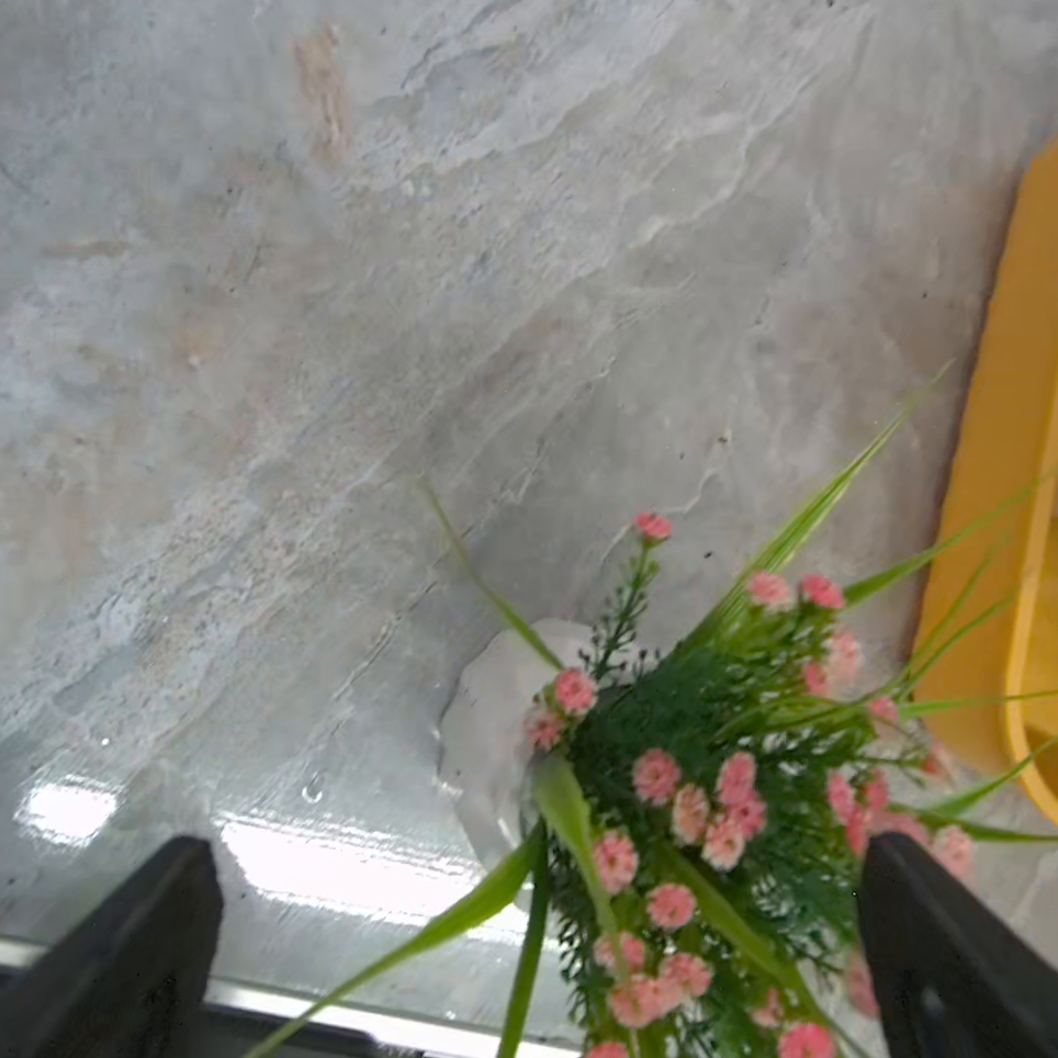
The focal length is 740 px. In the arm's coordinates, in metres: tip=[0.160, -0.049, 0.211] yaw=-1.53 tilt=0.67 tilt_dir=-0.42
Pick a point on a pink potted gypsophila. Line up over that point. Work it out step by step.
Pink potted gypsophila: pixel (722, 765)
Spot straight below the gripper: (370, 649)
Error right in the picture ≈ 0.061 m
Error up in the picture ≈ -0.007 m
Picture right, in the arm's axes = (cos(yaw), sin(yaw)) = (cos(-1.53), sin(-1.53)) = (0.041, -0.999)
Picture up, in the arm's axes = (-sin(yaw), cos(yaw)) = (0.999, 0.041)
Move = error right × picture right + error up × picture up = 0.061 × (0.041, -0.999) + (-0.007) × (0.999, 0.041) = (-0.004, -0.061) m
New position = tip + move = (0.160, -0.049) + (-0.004, -0.061) = (0.156, -0.110) m
Distance to move = √((-0.004)² + (-0.061)²) = 0.061 m
Lined up before moving (within 0.02 m)? 0.061 ≥ 0.02, so no
